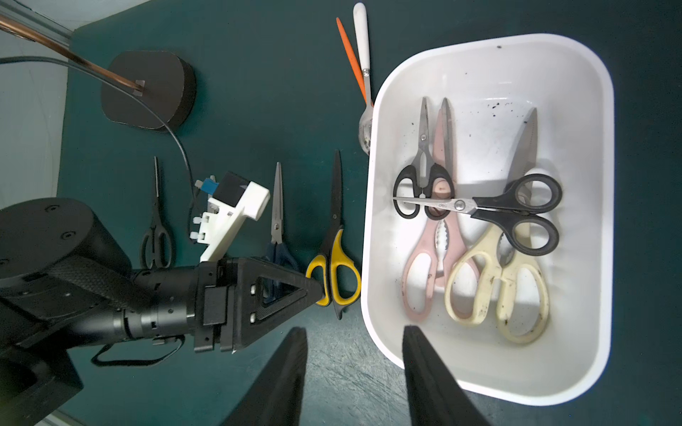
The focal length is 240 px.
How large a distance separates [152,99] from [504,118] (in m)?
0.508

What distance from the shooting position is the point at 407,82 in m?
0.225

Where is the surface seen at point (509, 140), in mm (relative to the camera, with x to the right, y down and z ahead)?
(161, -62, 233)

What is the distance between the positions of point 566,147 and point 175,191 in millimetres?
500

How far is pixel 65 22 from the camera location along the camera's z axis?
1.653 feet

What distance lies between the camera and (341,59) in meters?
0.308

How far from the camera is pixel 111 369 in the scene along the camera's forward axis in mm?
407

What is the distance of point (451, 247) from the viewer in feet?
0.780

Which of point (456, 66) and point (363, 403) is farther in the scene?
point (363, 403)

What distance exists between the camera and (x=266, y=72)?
346mm

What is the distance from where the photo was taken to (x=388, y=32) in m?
0.289

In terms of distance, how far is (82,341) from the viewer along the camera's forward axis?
18.0cm

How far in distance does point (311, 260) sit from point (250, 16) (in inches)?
14.04

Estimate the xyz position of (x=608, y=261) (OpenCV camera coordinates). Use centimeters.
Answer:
(17.1, 3.2, 15.4)

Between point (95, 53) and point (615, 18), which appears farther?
point (95, 53)

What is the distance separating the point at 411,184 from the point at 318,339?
0.663 ft

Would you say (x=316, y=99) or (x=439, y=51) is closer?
(x=439, y=51)
